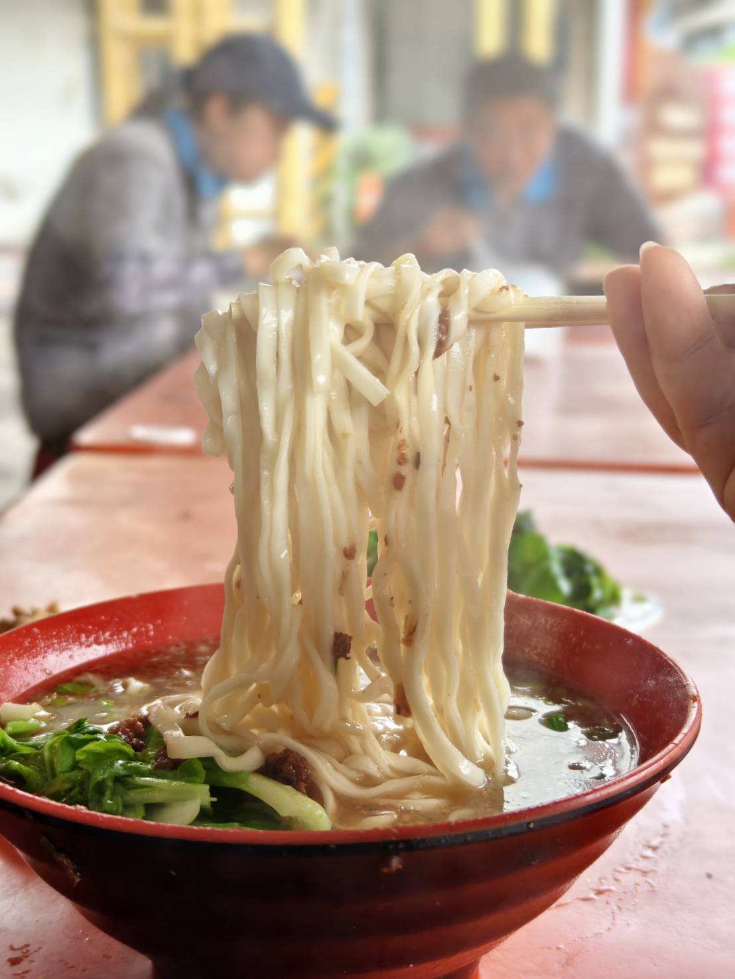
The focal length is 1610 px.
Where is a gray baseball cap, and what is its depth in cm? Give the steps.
Position in the image: (257, 77)
Endpoints: (202, 56), (335, 120)
Size in the image = sqrt((335 - 202)^2 + (120 - 56)^2) = 148 px
True size: about 22.5 cm
Depth = focal length * true size / size in the image = 1610 * 22.5 / 148 = 244.8 cm
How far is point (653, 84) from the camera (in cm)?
287.8
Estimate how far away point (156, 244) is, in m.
2.262
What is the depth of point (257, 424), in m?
0.654
